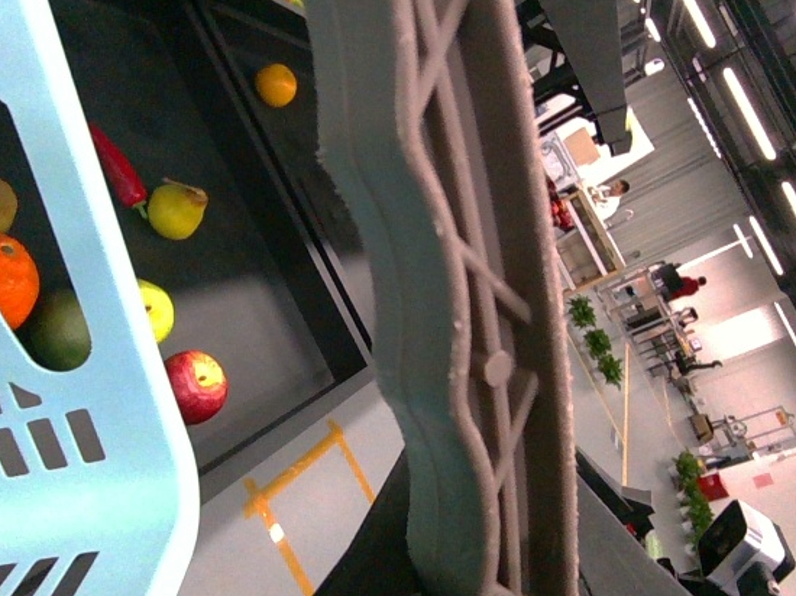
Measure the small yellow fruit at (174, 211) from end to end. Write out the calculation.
Actual span ≈ 7.1 cm
Opposite edges: (166, 237), (184, 185)
Apparent span = √((184 − 166)² + (237 − 185)²) = 55 px
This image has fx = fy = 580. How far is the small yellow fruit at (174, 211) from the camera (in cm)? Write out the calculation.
Distance = focal length × actual span / apparent span = 580 × 7.1 / 55 = 74.9 cm
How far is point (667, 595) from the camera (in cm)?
6.3
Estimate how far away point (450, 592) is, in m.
0.064
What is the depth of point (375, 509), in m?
0.074
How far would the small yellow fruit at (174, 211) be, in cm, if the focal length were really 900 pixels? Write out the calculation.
Distance = focal length × actual span / apparent span = 900 × 7.1 / 55 = 116.2 cm
